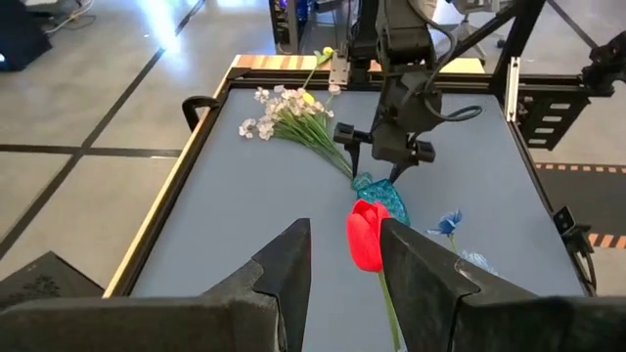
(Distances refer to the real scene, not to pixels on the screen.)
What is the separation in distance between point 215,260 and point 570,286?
0.58m

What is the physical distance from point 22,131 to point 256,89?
84.02 inches

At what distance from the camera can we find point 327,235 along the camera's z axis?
1.891ft

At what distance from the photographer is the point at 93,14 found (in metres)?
3.21

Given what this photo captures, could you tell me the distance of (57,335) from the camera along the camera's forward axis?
3.6 cm

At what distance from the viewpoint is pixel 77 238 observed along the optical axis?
5.015ft

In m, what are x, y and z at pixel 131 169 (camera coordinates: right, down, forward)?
(-1.066, -0.054, 1.816)

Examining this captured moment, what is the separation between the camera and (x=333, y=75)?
0.88 meters

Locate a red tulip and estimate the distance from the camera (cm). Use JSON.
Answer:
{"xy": [369, 235], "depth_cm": 20.0}

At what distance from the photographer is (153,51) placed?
2.70 m

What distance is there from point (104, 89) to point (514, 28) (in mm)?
2640

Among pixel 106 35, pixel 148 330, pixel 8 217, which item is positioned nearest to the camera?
pixel 148 330

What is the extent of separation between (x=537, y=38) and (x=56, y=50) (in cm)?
413.8

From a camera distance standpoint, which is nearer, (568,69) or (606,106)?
(606,106)

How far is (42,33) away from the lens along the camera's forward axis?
269.3 cm

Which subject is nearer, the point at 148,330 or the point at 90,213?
the point at 148,330

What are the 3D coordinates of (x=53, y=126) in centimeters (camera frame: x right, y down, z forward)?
(-175.6, -35.0, 209.0)

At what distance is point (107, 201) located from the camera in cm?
166.7
